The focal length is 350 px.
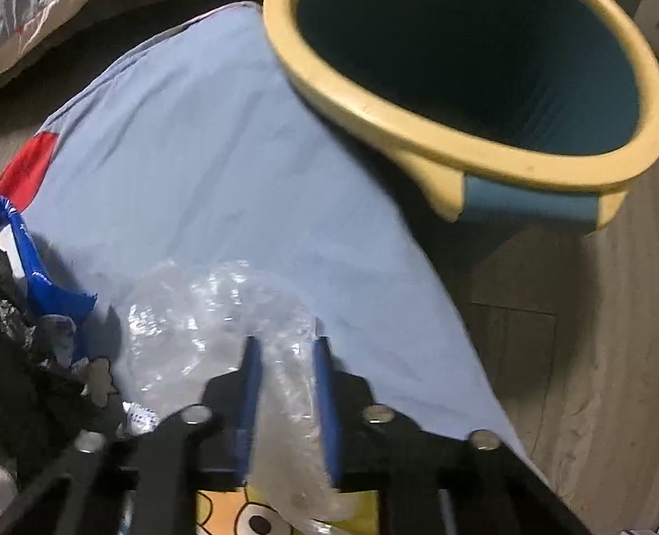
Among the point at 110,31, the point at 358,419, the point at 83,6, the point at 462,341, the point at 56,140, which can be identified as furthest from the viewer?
the point at 110,31

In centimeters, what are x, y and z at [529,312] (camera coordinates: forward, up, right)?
(35.0, -5.1, 23.2)

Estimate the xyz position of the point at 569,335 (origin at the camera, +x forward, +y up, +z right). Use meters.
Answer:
(0.337, -0.079, 0.290)

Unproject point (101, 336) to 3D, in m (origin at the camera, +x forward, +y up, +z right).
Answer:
(0.157, -0.039, -0.124)

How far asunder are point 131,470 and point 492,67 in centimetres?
41.0

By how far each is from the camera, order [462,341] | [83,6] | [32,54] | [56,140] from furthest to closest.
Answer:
[32,54]
[83,6]
[56,140]
[462,341]

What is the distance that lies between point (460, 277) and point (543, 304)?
112 millimetres

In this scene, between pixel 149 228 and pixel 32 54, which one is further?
pixel 32 54

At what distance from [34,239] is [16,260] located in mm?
67

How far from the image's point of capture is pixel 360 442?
0.236 ft

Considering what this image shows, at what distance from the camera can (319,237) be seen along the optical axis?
0.150m

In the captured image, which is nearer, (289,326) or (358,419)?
(358,419)

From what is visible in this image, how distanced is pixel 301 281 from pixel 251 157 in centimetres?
6.9

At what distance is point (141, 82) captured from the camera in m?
0.189

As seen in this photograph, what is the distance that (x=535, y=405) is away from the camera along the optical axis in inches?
12.80

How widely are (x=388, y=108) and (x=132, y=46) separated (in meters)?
0.737

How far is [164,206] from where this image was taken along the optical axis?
0.167 meters

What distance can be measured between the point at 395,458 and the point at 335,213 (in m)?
0.107

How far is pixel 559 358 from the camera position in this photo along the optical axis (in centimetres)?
33.3

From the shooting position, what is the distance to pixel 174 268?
0.155 metres

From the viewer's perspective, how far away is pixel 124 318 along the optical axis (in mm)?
157

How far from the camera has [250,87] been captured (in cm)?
17.1

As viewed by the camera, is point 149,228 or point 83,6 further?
point 83,6
